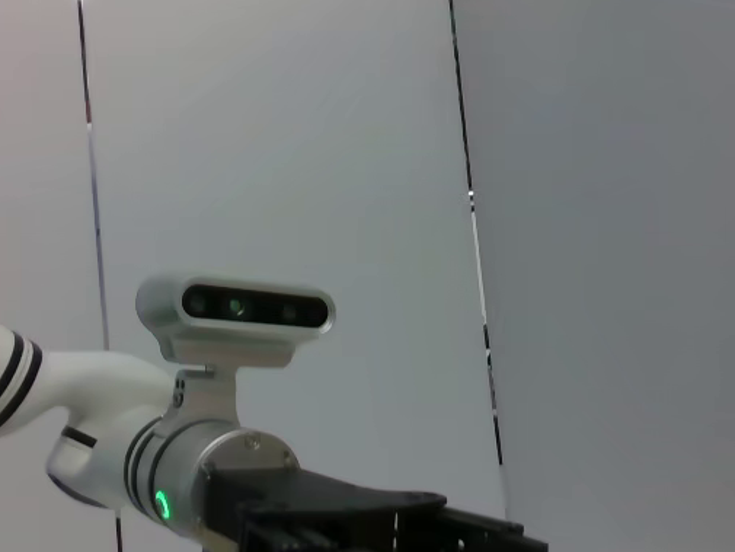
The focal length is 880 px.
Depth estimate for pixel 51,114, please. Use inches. around 34.0in
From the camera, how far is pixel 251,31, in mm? around 939mm
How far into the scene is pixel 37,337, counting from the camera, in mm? around 832mm
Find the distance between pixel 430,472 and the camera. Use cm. around 93.9cm
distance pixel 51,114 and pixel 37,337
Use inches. around 8.5in
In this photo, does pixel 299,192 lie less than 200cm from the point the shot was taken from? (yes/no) yes
